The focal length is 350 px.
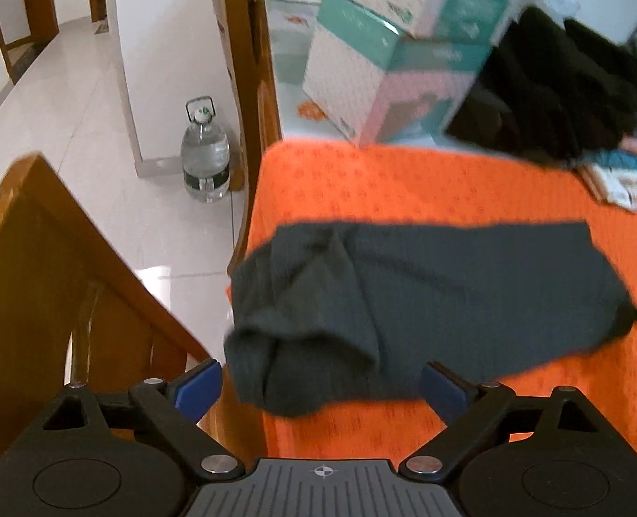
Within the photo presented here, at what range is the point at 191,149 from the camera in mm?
1040

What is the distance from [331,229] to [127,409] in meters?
0.230

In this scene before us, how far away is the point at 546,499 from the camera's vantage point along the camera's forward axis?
3.9 cm

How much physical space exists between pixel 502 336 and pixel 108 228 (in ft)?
4.215

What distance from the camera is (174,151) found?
115.3 cm

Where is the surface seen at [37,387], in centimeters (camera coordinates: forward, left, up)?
(15.1, 17.4, -7.6)

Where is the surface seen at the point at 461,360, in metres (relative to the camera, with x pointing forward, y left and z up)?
(0.247, -0.111, -0.079)

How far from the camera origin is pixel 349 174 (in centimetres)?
34.6

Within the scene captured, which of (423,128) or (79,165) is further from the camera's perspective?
(79,165)

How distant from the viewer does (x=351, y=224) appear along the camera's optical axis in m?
0.297

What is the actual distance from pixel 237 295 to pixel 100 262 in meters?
0.113

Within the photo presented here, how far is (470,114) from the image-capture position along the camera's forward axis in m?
0.393

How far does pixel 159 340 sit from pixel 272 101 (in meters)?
0.306

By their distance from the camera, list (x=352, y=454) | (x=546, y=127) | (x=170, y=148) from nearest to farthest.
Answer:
(x=352, y=454) < (x=546, y=127) < (x=170, y=148)

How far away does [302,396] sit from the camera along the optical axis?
218 millimetres

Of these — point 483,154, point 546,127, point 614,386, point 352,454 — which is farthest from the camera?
point 483,154

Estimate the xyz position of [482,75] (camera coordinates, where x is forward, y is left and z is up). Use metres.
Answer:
(0.393, -0.220, 0.253)

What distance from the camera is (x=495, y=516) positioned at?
0.039 meters

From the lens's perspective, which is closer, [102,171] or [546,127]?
[546,127]

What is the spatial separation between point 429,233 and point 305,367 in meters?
0.169

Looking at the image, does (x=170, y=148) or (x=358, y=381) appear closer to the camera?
(x=358, y=381)

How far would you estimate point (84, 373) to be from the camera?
199 millimetres

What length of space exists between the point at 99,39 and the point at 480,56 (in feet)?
8.952
